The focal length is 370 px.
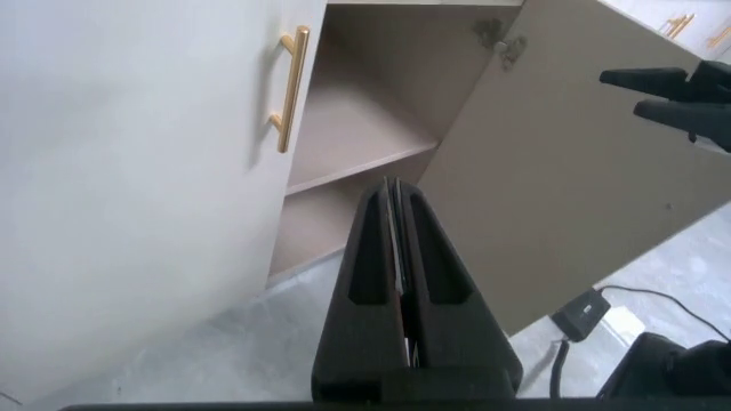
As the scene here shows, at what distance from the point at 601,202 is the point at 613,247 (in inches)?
3.41

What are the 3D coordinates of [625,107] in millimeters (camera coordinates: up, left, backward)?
(151, -384, -538)

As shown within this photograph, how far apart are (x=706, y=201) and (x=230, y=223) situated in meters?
0.681

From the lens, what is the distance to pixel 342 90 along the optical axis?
819mm

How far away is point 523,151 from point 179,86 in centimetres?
57.0

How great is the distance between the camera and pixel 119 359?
2.083 feet

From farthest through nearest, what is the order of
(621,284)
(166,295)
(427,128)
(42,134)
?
(621,284) → (427,128) → (166,295) → (42,134)

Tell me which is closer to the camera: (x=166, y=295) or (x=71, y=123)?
(x=71, y=123)

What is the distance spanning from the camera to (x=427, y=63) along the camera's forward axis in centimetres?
74.7

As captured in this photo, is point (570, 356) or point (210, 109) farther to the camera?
point (570, 356)

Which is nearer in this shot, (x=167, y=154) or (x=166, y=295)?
(x=167, y=154)

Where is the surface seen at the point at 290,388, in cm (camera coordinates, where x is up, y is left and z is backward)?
(-38.4, 15.9, -78.8)

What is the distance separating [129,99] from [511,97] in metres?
0.575

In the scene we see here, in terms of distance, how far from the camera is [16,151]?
0.265m

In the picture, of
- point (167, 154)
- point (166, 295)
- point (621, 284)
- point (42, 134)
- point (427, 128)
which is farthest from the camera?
point (621, 284)

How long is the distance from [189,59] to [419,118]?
58.7 centimetres

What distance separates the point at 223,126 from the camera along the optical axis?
36.4cm

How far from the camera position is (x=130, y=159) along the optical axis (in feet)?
1.079

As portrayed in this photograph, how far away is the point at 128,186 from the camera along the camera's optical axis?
0.351 m

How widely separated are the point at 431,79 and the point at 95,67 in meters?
0.620

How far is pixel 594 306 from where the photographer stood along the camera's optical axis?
1.088 metres

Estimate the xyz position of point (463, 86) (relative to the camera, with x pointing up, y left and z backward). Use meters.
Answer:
(0.235, -0.186, -0.698)

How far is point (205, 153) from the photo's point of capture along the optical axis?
0.377 metres
